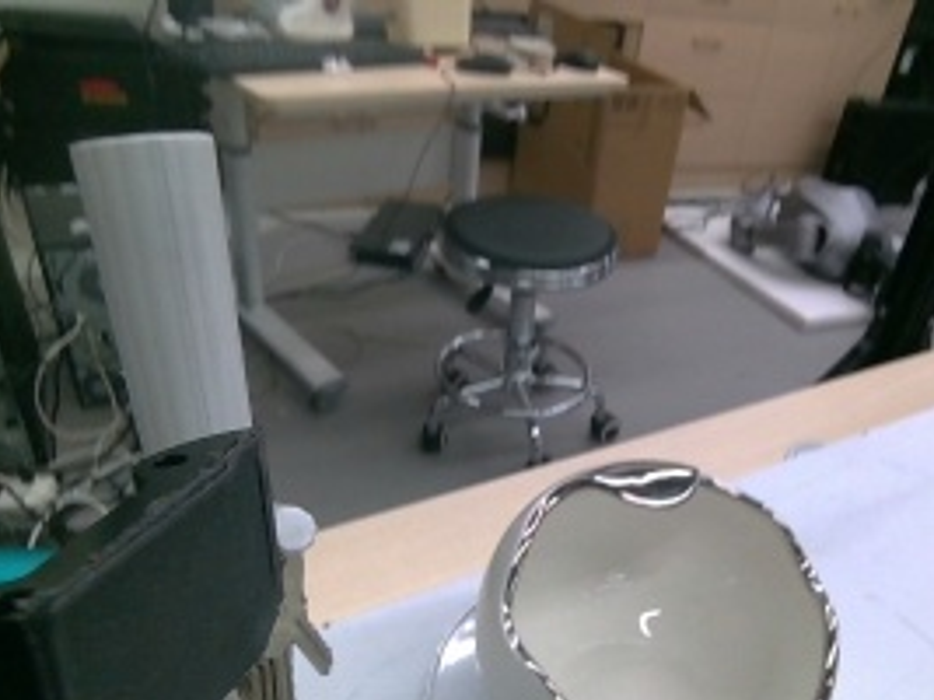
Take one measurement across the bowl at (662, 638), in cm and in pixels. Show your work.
Physical size: about 13.3 cm
Edges: (477, 642), (837, 642)
Apparent size = 837 - 477 = 360 px
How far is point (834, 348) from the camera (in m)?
2.150
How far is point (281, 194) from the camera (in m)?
1.817
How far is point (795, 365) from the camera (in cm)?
204.7
